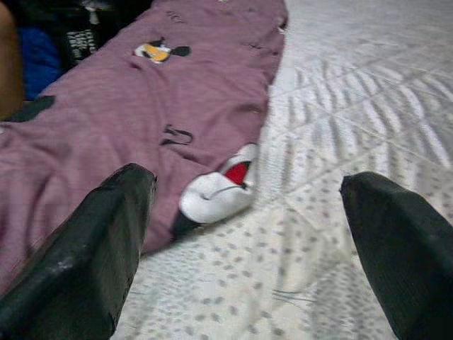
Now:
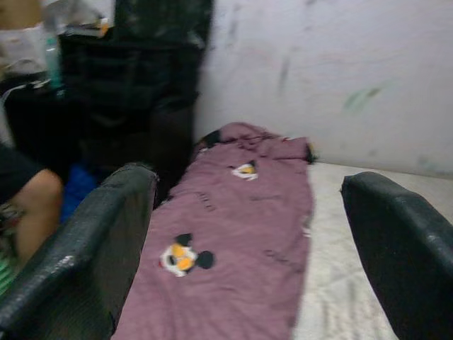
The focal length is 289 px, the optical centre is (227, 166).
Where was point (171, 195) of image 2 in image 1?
[135, 20]
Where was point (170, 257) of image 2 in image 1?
[144, 52]
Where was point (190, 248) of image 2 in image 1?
[163, 46]
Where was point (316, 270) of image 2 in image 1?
[291, 55]
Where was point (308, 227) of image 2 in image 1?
[283, 28]
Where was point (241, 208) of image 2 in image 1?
[213, 20]
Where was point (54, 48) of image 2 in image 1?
out of view
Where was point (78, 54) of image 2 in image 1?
out of view
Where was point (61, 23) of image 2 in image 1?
out of view
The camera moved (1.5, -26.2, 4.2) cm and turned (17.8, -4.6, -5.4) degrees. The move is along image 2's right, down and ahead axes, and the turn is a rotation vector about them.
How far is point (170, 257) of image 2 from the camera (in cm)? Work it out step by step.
Match in image 1: (144, 52)
Lens distortion: small
Without the rotation = (144, 52) rotated by (-17.8, 4.6, 5.4) degrees = (180, 143)
Disparity in y = 143 - 257 = -114 px
Pixels from centre = 143 - 166 = -23 px
Depth = (focal length * move down - pixels from centre * move ahead) / disparity = (289 * (-26.2) - (-23) * 4.2) / (-114) = (-7571.8 - (-96.6)) / (-114) = -7475.2 / (-114) = 65.6 cm
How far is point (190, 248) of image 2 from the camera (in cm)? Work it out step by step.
Match in image 1: (163, 46)
Lens distortion: small
Without the rotation = (163, 46) rotated by (-17.8, 4.6, 5.4) degrees = (197, 139)
Disparity in y = 139 - 248 = -109 px
Pixels from centre = 139 - 166 = -27 px
Depth = (focal length * move down - pixels from centre * move ahead) / disparity = (289 * (-26.2) - (-27) * 4.2) / (-109) = (-7571.8 - (-113.4)) / (-109) = -7458.4 / (-109) = 68.4 cm
